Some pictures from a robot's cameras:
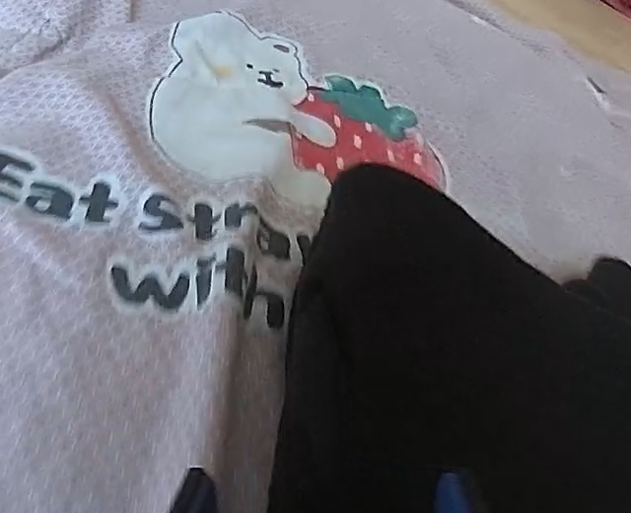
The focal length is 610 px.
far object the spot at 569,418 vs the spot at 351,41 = The spot at 351,41.
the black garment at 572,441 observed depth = 7 inches.
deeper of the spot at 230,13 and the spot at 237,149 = The spot at 230,13.
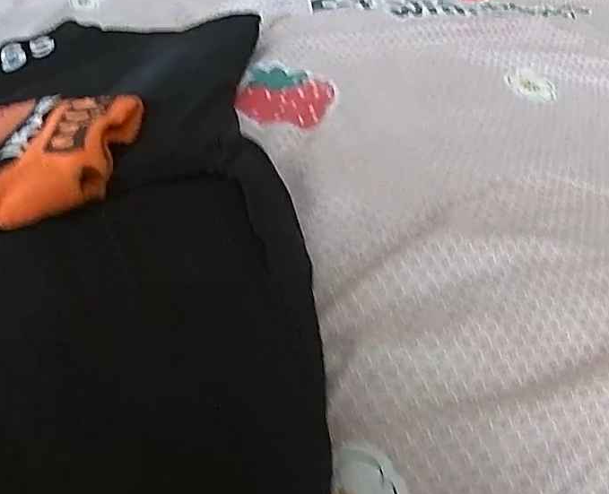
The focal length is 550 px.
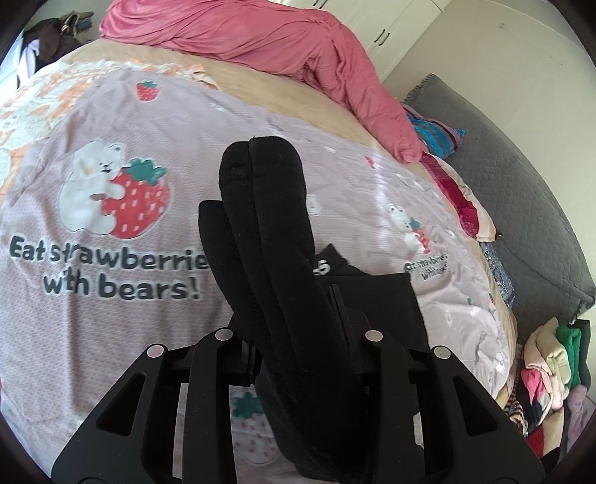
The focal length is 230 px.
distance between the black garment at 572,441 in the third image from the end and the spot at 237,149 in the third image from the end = 7 inches.
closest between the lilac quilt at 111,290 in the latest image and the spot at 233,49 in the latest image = The lilac quilt at 111,290 in the latest image.
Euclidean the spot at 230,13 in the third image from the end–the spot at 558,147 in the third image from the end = 9 inches.
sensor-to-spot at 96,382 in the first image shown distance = 6 inches.
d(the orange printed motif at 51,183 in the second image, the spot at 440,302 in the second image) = 7 inches.
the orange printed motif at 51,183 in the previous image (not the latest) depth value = 9 inches.
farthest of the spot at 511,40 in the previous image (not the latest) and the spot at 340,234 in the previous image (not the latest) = The spot at 511,40 in the previous image (not the latest).
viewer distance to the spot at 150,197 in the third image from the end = 8 inches.
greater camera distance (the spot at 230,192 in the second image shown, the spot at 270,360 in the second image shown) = The spot at 230,192 in the second image shown.
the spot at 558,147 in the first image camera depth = 14 inches.
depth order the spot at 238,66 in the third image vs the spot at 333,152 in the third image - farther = The spot at 238,66 in the third image.
